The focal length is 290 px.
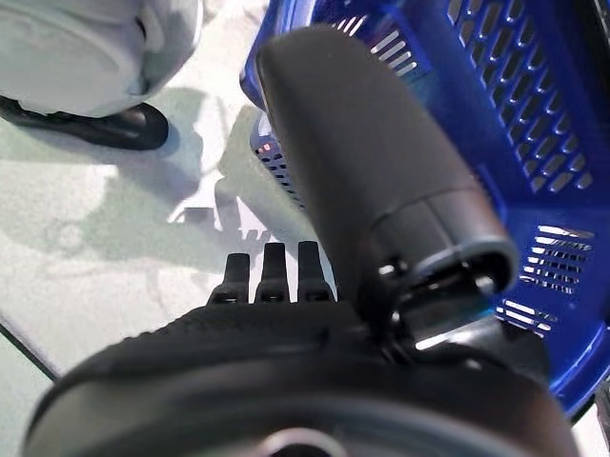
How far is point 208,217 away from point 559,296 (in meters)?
0.48

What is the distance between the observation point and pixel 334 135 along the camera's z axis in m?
0.07

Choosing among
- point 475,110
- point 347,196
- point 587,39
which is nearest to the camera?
point 347,196

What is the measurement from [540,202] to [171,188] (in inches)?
20.62

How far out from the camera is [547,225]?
1.279 ft

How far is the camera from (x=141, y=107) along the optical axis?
0.39 m

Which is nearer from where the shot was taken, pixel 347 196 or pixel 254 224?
pixel 347 196

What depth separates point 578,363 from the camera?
0.28m

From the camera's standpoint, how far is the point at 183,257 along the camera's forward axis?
1.479 ft

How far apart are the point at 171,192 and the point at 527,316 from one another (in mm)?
501

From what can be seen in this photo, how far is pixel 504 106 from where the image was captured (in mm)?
348

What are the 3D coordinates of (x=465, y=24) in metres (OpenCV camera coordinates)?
(0.176, -0.217, 0.314)

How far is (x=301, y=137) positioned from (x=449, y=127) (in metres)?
0.41

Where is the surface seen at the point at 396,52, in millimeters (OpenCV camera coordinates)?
(123, -225, 382)

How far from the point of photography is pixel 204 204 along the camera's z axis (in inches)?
17.88

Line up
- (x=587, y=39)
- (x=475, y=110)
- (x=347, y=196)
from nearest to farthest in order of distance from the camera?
(x=347, y=196), (x=587, y=39), (x=475, y=110)

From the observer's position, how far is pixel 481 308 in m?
0.06

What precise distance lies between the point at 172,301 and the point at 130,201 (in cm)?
16.5

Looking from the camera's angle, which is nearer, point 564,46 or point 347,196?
point 347,196

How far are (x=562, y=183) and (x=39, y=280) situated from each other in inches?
27.34

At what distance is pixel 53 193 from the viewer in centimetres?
38.5

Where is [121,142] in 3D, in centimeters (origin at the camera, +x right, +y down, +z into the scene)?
(-24.7, -11.1, 39.2)

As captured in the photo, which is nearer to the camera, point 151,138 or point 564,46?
point 564,46
